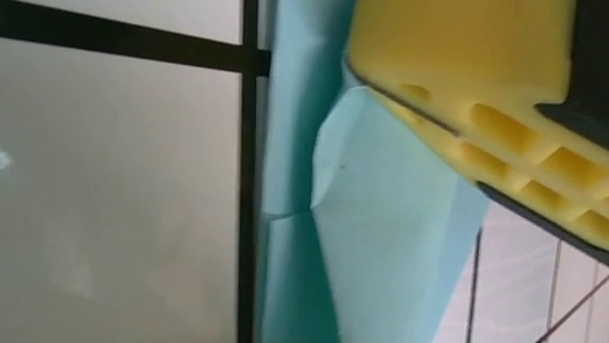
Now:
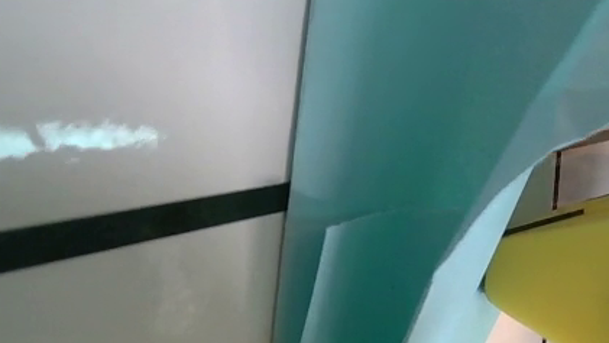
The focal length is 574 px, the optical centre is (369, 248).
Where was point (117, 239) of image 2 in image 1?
[13, 30]
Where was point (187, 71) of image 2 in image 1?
out of view
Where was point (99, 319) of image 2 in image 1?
out of view
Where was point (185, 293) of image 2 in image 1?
[87, 114]
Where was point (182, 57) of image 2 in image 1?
out of view
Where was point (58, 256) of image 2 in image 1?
out of view
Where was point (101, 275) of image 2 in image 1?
out of view
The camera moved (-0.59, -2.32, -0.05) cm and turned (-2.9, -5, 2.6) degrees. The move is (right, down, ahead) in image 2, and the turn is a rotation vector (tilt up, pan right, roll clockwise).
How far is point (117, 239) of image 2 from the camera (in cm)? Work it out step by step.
In image 1: (13, 30)
Lens distortion: small
Corrected for the turn = (13, 30) rotated by (2.9, 5, -2.6) degrees = (63, 23)
Disparity in y = 23 - 239 = -216 px
Pixels from centre = 23 - 248 = -225 px
Depth = (focal length * move down - pixels from centre * move ahead) / disparity = (574 * (-2.32) - (-225) * (-0.05)) / (-216) = (-1331.68 - 11.25) / (-216) = -1342.93 / (-216) = 6.2 cm
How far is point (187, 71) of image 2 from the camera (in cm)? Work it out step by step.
In image 1: out of view, so can't triangulate
Depth ≈ 6.5 cm
